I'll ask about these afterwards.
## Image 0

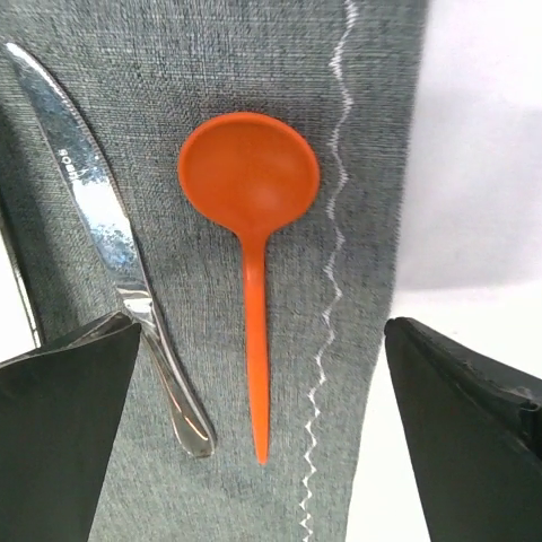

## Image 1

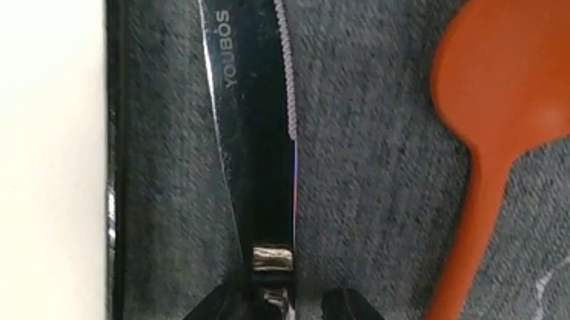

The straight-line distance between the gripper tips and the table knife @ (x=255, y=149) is 42 millimetres.
